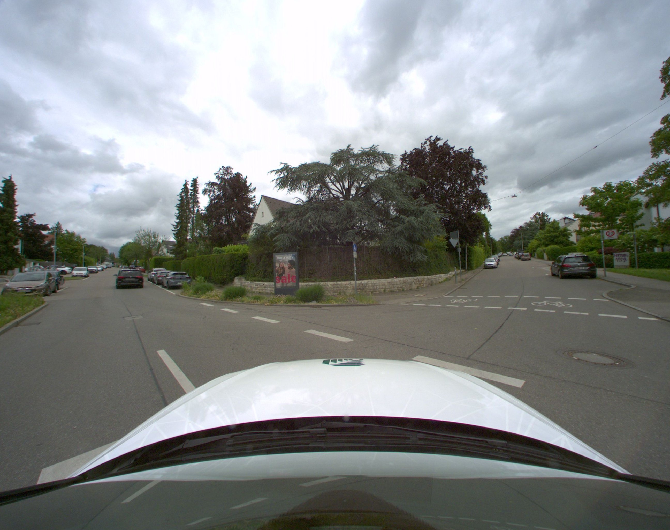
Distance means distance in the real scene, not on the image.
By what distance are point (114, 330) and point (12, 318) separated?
4.52 m

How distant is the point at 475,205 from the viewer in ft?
108

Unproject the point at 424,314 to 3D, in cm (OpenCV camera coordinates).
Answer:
(270, 160, 803)

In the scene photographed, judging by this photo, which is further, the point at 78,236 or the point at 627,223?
the point at 78,236

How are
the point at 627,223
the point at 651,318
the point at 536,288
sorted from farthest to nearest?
the point at 627,223 → the point at 536,288 → the point at 651,318

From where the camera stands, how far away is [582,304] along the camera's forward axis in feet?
27.3

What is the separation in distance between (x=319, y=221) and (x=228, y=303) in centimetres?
698

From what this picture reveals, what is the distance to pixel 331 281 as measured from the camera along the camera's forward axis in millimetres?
16269

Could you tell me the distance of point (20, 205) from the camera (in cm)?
3294

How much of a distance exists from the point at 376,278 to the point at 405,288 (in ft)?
7.09

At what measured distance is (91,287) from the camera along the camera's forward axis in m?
22.2

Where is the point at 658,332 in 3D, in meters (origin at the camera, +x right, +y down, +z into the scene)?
(6.46, 1.38, 5.08)

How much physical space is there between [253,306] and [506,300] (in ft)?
35.2

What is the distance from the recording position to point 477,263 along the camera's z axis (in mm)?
39397

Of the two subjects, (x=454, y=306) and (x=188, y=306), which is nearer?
(x=454, y=306)

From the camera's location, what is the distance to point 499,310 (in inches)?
319

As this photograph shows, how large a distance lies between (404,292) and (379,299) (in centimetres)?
320

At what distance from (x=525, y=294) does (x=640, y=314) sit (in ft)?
15.1

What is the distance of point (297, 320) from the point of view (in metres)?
7.59

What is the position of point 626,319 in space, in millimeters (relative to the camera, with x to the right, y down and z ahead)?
(7159, 1369, 6247)

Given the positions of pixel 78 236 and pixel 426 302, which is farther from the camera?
pixel 78 236

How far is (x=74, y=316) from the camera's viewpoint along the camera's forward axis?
9.36 metres

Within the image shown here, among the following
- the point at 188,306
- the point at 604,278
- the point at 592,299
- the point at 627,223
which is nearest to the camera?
the point at 592,299
